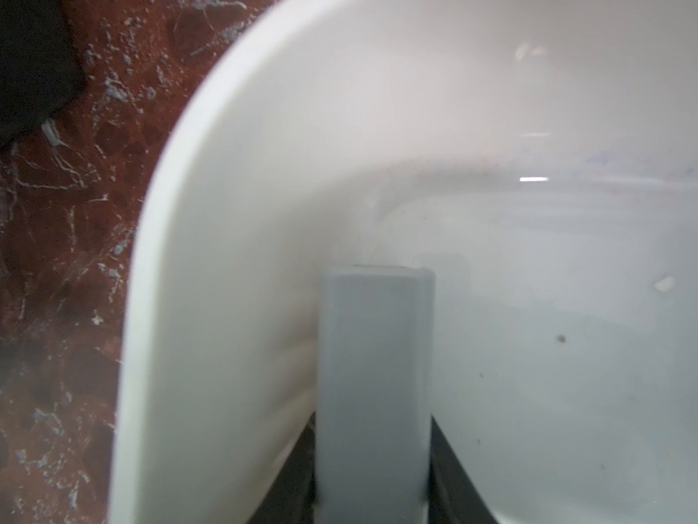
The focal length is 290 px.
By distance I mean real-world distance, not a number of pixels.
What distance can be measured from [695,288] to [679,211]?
0.021 metres

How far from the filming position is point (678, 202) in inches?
3.02

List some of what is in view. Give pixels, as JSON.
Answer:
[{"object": "grey bar", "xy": [373, 384]}]

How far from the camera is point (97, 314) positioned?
145 mm

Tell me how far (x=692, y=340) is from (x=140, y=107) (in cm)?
22.1

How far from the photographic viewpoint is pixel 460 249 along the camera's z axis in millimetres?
96

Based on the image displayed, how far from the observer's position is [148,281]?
0.052 meters

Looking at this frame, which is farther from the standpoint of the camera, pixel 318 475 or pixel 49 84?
pixel 49 84

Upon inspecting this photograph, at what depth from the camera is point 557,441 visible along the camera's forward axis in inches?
3.37

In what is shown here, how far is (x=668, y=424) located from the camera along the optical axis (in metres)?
0.077

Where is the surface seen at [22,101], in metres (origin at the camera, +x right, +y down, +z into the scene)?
(-0.145, -0.067, 0.141)

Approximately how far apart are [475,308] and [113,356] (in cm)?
15.7

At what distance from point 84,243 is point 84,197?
2.1cm

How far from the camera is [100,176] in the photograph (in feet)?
0.485

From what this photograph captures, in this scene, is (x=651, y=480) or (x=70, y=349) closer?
(x=651, y=480)

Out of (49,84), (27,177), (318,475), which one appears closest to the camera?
(318,475)

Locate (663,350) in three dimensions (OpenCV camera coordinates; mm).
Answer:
(91, 24, 78)

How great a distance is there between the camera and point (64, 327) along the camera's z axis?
5.95 inches
